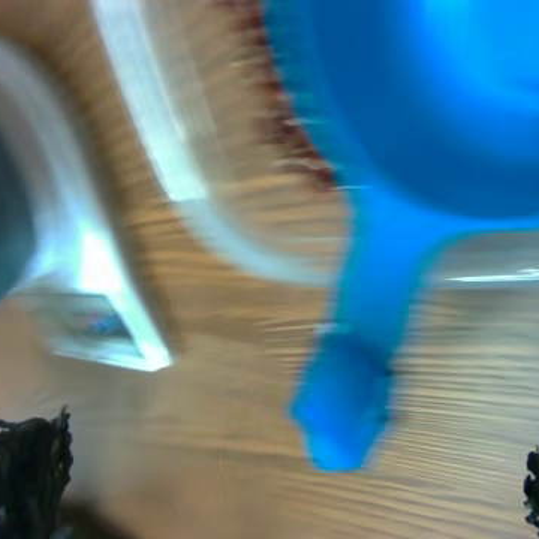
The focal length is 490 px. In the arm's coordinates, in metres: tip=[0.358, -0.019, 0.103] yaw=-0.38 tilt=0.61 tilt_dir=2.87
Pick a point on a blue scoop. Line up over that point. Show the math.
Blue scoop: at (511, 114)
Going straight down, the gripper lands at: (483, 248)
Gap right in the picture ≈ 0.007 m
Gap up in the picture ≈ 0.051 m
Picture right, in the arm's axes = (cos(yaw), sin(yaw)) = (cos(-0.38), sin(-0.38)) = (0.929, -0.371)
Picture up, in the arm's axes = (-sin(yaw), cos(yaw)) = (0.371, 0.929)
Move = gap right × picture right + gap up × picture up = 0.007 × (0.929, -0.371) + 0.051 × (0.371, 0.929) = (0.025, 0.045) m
Goal = tip + move = (0.358, -0.019) + (0.025, 0.045) = (0.383, 0.026) m
Distance to move = √(0.025² + 0.045²) = 0.051 m
Already lined up (within 0.02 m)? 0.051 ≥ 0.02, so no
